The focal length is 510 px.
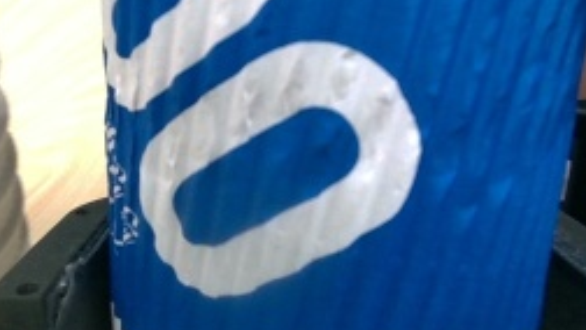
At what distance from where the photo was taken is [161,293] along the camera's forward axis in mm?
59

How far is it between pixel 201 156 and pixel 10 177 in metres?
0.103

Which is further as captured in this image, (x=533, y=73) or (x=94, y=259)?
(x=94, y=259)

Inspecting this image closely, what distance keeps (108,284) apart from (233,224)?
3.7 cm

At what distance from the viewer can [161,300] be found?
5.9cm

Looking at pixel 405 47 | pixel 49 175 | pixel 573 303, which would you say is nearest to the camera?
pixel 405 47

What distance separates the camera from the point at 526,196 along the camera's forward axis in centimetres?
5.5

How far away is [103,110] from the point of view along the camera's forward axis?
29.3 centimetres

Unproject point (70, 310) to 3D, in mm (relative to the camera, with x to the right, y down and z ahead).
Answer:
(-31, 20, 66)

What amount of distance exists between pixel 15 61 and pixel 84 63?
0.042 m

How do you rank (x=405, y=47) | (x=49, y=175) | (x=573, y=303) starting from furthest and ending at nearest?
(x=49, y=175) > (x=573, y=303) > (x=405, y=47)

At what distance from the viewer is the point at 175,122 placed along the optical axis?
5.3 cm

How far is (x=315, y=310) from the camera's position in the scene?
2.10 inches

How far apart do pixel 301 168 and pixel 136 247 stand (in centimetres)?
2.4

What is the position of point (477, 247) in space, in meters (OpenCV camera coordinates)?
(0.019, 0.009, 0.054)

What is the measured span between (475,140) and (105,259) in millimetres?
57

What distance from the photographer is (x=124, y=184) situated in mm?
60

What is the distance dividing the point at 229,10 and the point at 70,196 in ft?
0.701

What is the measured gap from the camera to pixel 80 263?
71 mm

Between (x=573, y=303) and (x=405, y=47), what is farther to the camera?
(x=573, y=303)

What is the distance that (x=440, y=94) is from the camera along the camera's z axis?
0.049m

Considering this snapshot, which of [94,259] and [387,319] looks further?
[94,259]

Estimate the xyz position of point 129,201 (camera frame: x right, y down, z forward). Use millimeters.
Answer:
(-20, 4, 60)
